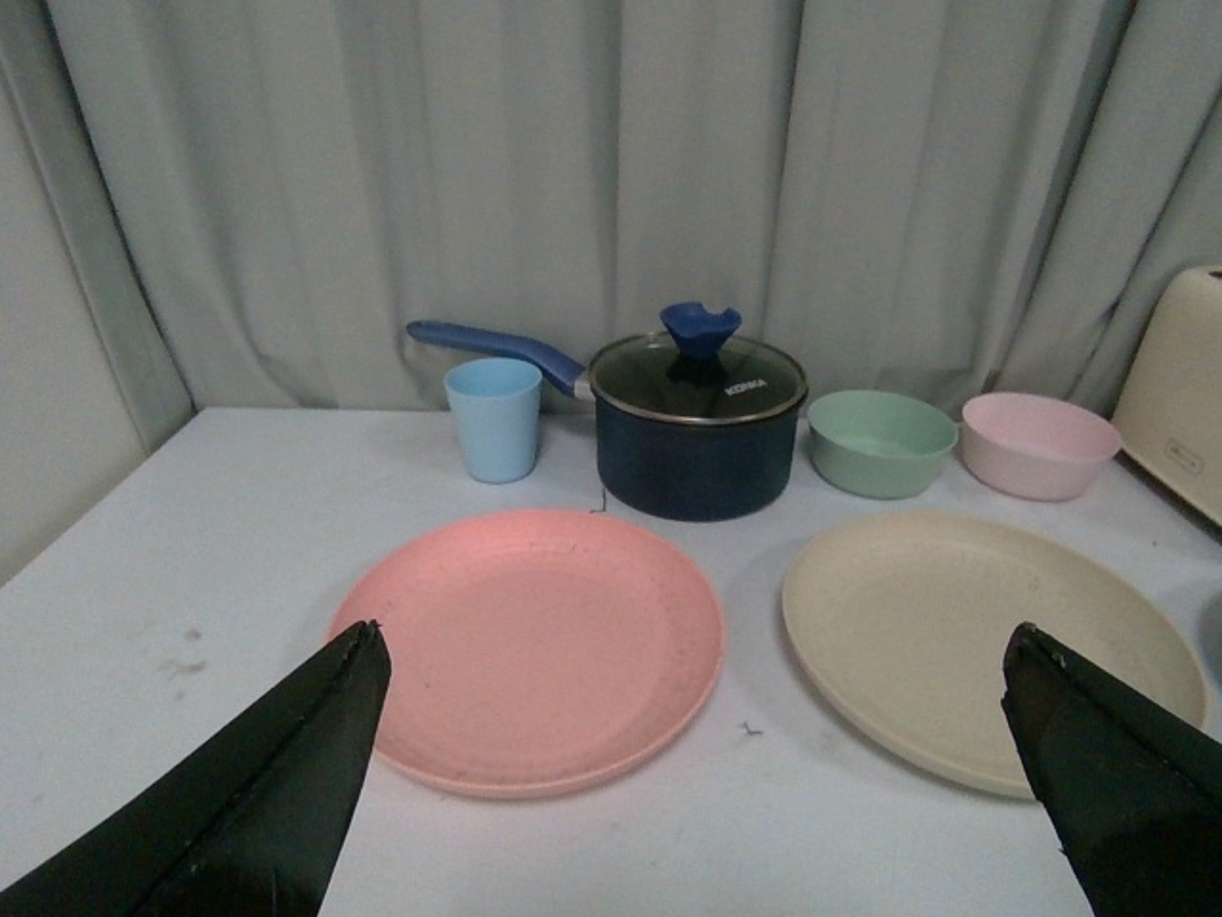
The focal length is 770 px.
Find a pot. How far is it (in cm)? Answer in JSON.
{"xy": [715, 377], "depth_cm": 57.4}
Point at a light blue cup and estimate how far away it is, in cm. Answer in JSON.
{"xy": [510, 411], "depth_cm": 59.1}
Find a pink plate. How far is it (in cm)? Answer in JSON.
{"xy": [554, 635], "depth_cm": 47.0}
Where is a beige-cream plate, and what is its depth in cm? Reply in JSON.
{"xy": [905, 602], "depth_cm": 48.5}
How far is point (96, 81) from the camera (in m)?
0.550
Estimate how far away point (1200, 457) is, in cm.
57.4
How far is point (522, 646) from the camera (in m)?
0.460
